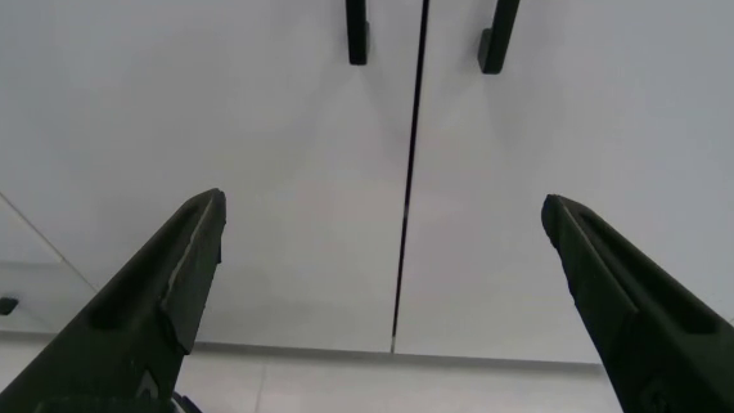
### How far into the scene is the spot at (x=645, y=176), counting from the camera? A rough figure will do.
I'd say 32 cm.

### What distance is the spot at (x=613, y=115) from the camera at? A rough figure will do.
28 cm.

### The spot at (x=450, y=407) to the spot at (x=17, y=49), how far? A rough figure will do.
approx 65 cm

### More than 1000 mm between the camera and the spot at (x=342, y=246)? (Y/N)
N

